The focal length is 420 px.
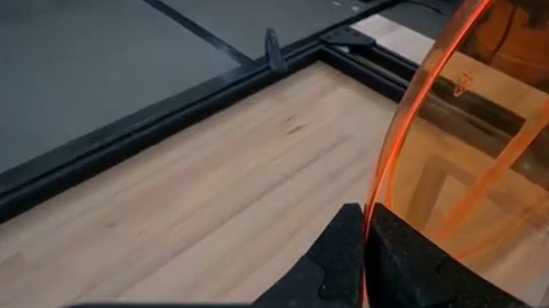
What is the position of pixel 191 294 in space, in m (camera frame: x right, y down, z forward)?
(-0.065, 0.113, 0.349)

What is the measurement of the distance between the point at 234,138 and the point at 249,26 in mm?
2159

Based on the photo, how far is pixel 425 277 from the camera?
0.213 feet

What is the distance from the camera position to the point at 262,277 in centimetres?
35.9

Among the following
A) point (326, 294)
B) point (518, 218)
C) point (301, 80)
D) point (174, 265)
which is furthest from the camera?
point (301, 80)

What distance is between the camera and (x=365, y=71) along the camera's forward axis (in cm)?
56.5

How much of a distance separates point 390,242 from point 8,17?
2.88m

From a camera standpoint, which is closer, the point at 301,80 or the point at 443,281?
the point at 443,281

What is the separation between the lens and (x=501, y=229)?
0.16 m

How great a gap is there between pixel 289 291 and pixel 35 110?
6.821 ft

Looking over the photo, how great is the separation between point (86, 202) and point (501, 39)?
0.39m

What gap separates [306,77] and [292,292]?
1.735ft

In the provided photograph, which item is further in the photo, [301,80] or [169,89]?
[169,89]

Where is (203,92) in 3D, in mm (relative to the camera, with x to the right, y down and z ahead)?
(-83, -74, 519)

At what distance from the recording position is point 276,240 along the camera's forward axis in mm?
386

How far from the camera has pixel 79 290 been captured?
1.160 feet

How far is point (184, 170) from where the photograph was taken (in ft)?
1.47

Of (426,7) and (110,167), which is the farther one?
(426,7)

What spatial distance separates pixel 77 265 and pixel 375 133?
32.8 centimetres

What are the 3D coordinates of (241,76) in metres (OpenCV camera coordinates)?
(-0.040, -0.098, 0.542)

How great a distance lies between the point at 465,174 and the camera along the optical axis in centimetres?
14.3

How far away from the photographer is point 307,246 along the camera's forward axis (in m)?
0.38

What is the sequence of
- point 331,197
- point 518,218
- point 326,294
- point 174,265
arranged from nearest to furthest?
point 326,294 → point 518,218 → point 174,265 → point 331,197
